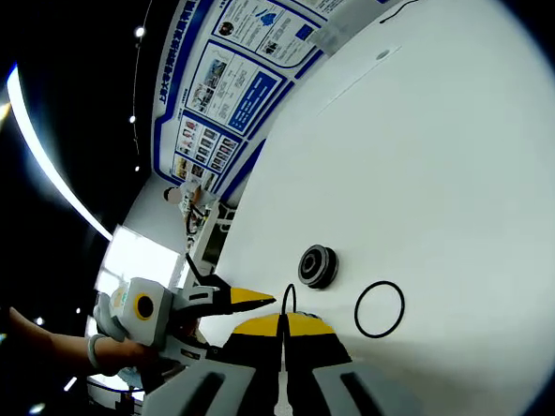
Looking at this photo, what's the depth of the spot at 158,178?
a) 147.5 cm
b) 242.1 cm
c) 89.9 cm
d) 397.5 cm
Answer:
d)
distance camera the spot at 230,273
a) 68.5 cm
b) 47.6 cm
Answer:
b)
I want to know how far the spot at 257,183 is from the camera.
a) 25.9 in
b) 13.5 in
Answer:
a)
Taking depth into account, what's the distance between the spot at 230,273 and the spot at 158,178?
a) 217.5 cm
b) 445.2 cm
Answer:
b)
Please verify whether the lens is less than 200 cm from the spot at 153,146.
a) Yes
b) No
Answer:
b)
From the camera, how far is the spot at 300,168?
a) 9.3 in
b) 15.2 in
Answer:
b)
